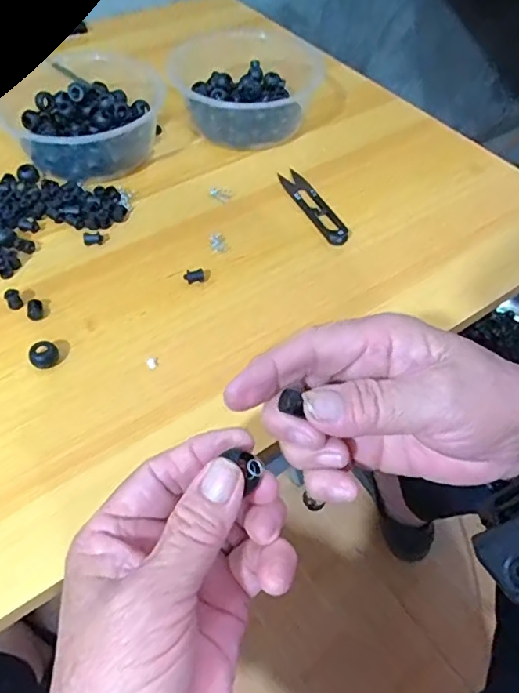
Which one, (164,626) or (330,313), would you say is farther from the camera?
(330,313)

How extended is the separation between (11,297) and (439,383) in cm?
29.1

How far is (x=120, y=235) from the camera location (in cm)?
41.3

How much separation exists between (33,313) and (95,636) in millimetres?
248

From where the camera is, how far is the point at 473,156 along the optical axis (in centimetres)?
48.3

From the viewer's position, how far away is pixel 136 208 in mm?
430

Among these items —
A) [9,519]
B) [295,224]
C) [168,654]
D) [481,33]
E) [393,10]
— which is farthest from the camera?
[481,33]

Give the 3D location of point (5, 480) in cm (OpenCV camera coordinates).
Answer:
(-14.0, 7.4, 29.8)

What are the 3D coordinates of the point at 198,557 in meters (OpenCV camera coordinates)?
(-0.020, 0.069, 0.176)

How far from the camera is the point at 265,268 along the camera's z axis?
15.77 inches

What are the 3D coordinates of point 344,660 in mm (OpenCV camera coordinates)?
(104, 384, 662)

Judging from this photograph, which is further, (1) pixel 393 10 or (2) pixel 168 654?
(1) pixel 393 10

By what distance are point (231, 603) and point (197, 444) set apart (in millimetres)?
62

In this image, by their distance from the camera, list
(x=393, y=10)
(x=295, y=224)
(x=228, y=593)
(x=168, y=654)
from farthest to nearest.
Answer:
(x=393, y=10) > (x=295, y=224) > (x=228, y=593) > (x=168, y=654)

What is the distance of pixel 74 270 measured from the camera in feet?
1.28

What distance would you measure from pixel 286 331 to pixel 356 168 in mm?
196

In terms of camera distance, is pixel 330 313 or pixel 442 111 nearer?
pixel 330 313

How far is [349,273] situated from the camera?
39.7 cm

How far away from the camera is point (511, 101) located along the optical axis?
3.588 ft

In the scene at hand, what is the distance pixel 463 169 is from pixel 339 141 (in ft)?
0.37

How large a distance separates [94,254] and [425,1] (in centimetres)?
76.3

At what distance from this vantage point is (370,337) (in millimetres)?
215

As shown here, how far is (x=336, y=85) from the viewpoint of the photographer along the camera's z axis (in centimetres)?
55.0
